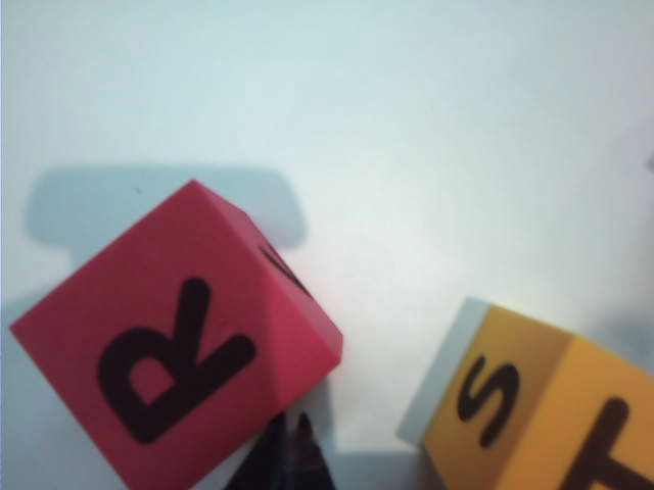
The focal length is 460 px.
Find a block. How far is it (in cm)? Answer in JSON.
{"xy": [185, 336], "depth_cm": 9.9}
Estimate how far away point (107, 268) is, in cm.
9.9
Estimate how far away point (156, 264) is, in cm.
9.9
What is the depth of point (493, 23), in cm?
15.2
